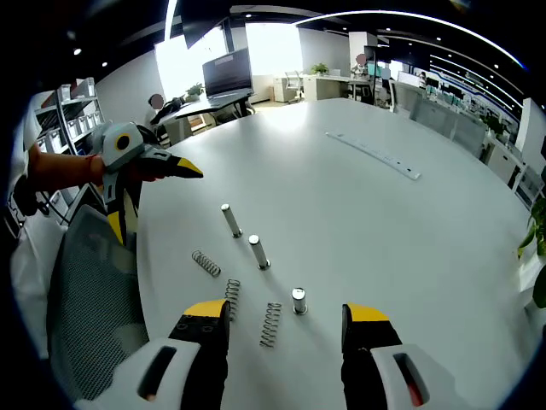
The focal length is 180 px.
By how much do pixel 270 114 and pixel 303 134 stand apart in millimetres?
321

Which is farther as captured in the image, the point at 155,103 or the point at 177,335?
the point at 155,103

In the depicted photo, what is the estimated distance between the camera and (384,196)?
0.976ft

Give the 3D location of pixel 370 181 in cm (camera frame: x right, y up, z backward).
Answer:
(18.0, 7.5, -33.0)

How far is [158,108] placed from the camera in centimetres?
199.6

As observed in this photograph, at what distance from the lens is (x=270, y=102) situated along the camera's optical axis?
3951 millimetres

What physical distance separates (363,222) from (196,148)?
0.57m

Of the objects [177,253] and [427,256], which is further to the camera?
[177,253]

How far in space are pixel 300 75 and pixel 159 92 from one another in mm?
3153

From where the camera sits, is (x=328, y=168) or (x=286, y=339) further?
(x=328, y=168)

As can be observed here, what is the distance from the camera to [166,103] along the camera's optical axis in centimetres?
177.0

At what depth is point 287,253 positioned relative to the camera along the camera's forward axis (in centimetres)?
24.2

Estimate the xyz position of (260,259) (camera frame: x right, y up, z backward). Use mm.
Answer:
(-25, -49, -215)

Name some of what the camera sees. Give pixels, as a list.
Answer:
- mesh chair (86, 283)

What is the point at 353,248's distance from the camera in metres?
0.23

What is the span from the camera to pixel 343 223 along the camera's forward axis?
0.874ft

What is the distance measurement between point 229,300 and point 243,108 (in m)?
0.96

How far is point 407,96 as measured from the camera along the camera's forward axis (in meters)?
1.15
